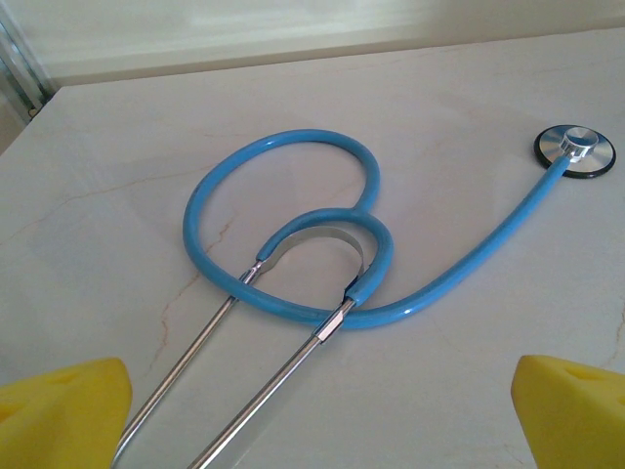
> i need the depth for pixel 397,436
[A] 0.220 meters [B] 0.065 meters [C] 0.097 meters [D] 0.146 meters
D
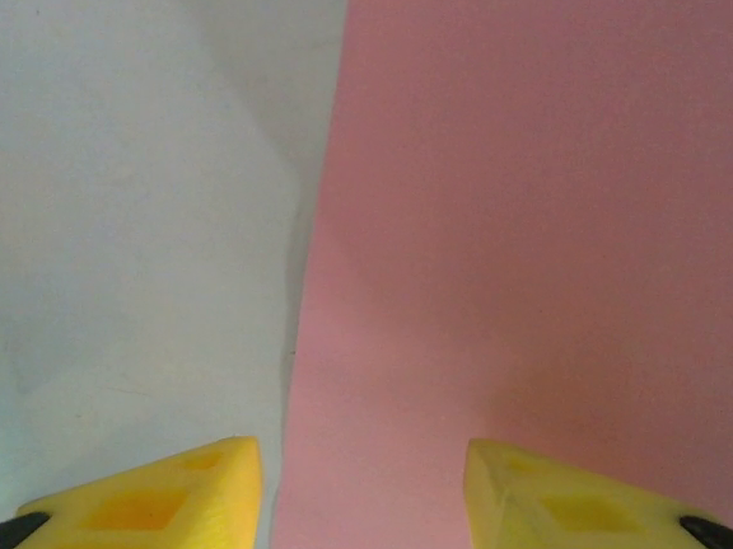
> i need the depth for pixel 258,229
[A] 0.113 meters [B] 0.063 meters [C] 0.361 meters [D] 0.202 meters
A
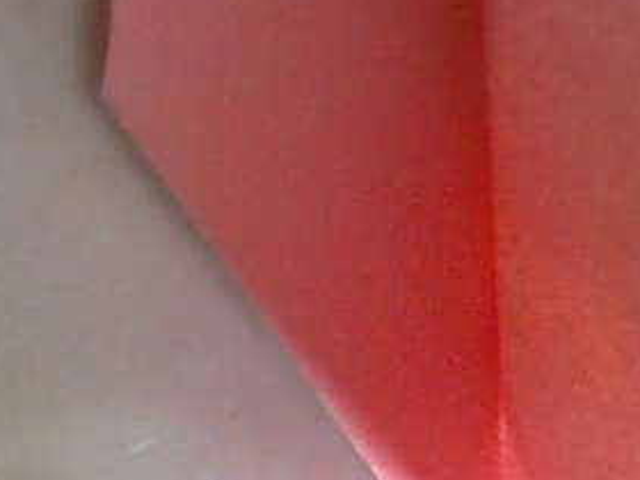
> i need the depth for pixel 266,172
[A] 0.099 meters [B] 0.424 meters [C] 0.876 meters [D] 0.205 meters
A
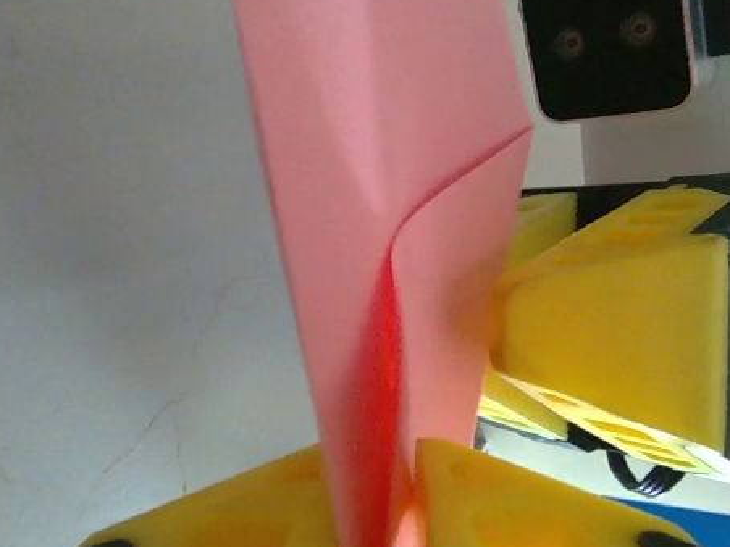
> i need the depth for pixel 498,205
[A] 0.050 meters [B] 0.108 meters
B
